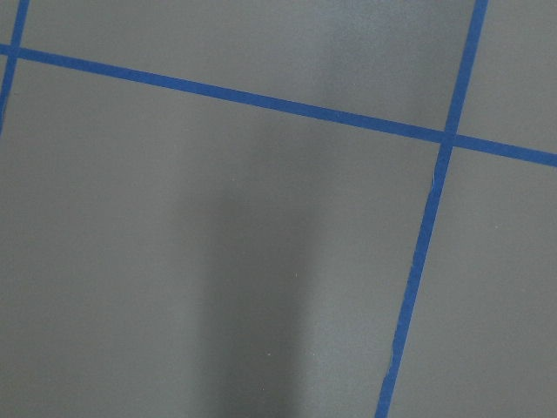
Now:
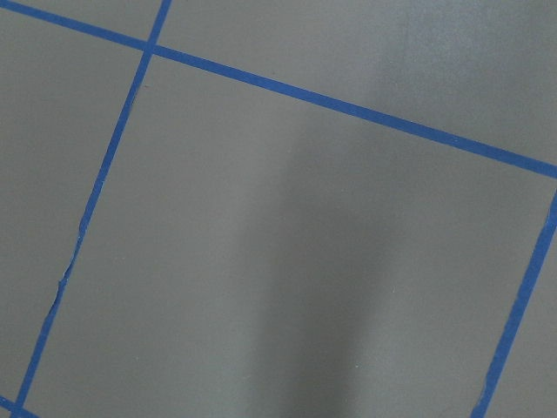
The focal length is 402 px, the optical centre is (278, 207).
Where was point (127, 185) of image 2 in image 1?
[12, 202]
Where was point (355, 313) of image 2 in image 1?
[262, 302]
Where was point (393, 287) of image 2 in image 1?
[295, 271]
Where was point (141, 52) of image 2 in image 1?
[5, 57]
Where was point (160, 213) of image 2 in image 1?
[51, 227]
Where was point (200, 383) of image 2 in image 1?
[118, 395]
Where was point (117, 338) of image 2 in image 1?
[26, 362]
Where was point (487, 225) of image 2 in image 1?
[377, 196]
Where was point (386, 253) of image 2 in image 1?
[285, 238]
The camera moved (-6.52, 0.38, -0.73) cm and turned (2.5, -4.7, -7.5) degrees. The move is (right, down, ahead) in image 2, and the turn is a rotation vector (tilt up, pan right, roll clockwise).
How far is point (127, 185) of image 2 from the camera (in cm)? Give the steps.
Match in image 1: (12, 202)
Lens distortion: small
Without the rotation = (12, 202) rotated by (-2.5, 4.7, 7.5) degrees = (59, 188)
Parallax in x = 59 - 127 = -68 px
Pixels from centre = 59 - 278 = -219 px
Depth = (focal length × move right - pixels from centre × move ahead) / parallax = (402 × (-6.52) - (-219) × (-0.73)) / (-68) = (-2621.04 - 159.87) / (-68) = -2780.91 / (-68) = 40.9 cm
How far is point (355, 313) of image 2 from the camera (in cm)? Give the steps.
Match in image 1: (262, 302)
Lens distortion: small
Without the rotation = (262, 302) rotated by (-2.5, 4.7, 7.5) degrees = (281, 320)
Parallax in x = 281 - 355 = -74 px
Pixels from centre = 281 - 278 = 3 px
Depth = (focal length × move right - pixels from centre × move ahead) / parallax = (402 × (-6.52) - 3 × (-0.73)) / (-74) = (-2621.04 - (-2.19)) / (-74) = -2618.85 / (-74) = 35.4 cm
